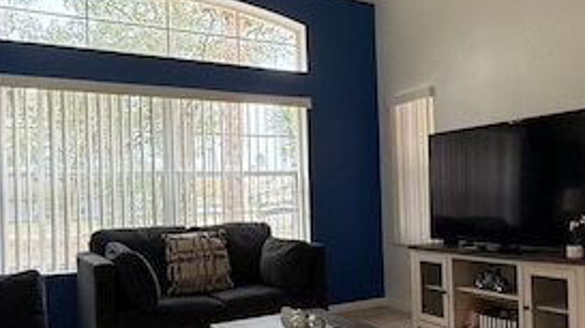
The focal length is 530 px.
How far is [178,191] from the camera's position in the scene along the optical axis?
4.57 meters

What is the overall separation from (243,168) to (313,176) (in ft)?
2.24

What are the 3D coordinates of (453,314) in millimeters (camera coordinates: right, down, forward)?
(1169, 1081, 3680)

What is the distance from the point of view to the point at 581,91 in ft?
10.7

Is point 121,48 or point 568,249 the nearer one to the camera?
point 568,249

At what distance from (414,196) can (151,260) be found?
94.5 inches

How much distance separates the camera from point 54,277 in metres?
4.11

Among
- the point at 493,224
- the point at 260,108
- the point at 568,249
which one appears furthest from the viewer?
the point at 260,108

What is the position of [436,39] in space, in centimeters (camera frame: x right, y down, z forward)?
(128, -108, 462)

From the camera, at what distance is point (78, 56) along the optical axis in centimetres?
431

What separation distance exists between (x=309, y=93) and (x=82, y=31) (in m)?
1.95

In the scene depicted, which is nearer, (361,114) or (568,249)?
(568,249)

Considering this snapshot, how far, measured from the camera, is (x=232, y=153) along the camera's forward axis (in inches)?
190

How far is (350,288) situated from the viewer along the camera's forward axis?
202 inches

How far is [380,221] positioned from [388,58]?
5.35 ft

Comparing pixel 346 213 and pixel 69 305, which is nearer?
pixel 69 305

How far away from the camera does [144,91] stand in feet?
14.5

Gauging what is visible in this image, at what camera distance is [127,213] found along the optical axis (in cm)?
437

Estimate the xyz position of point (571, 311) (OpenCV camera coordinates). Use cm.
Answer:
(158, 84, 282)

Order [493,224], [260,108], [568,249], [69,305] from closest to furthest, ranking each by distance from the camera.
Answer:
1. [568,249]
2. [493,224]
3. [69,305]
4. [260,108]

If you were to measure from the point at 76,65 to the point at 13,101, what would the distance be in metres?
0.50

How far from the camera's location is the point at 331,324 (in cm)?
265

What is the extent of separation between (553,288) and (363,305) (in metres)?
2.36
